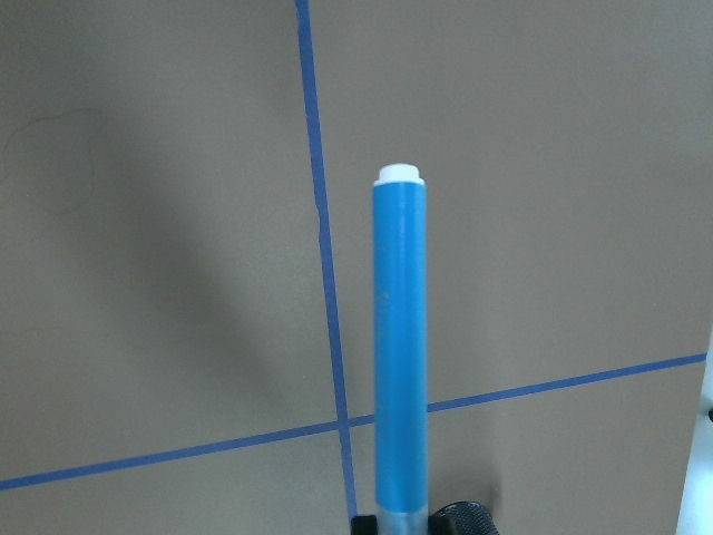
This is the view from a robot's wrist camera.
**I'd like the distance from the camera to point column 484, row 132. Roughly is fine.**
Close to 17 in.

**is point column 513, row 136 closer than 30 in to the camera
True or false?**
True.

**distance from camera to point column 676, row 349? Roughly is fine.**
Estimated at 22 in.

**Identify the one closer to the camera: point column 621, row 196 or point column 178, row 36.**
Point column 178, row 36, by the look of it.

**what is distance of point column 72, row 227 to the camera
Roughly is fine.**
Approximately 16 in.

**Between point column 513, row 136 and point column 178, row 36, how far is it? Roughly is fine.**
roughly 11 in

